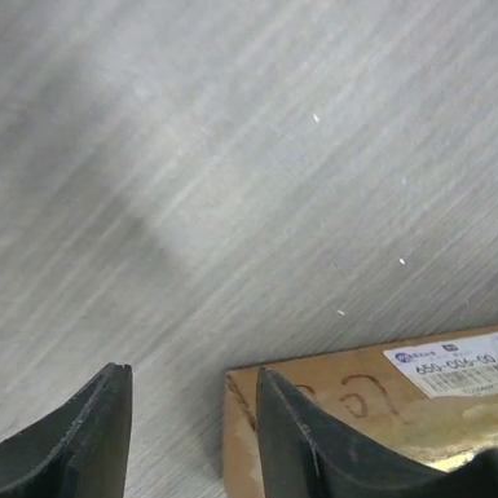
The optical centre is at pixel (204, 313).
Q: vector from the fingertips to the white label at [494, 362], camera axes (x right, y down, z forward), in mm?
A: (135, 4, 79)
